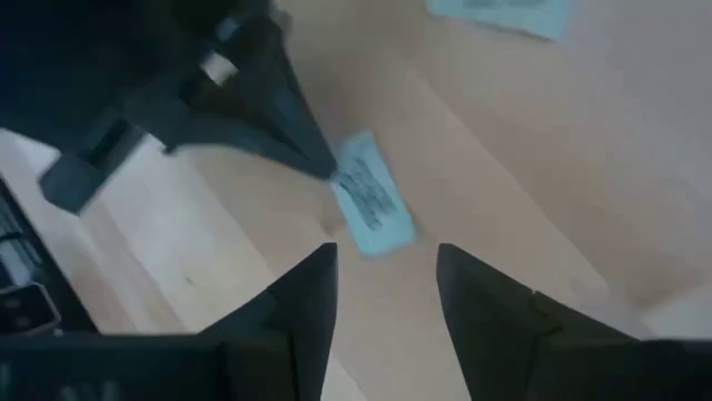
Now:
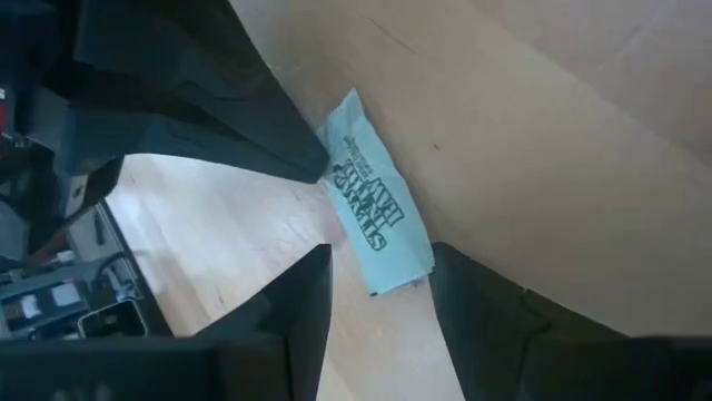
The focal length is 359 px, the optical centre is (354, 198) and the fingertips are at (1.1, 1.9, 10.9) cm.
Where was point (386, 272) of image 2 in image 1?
[379, 243]
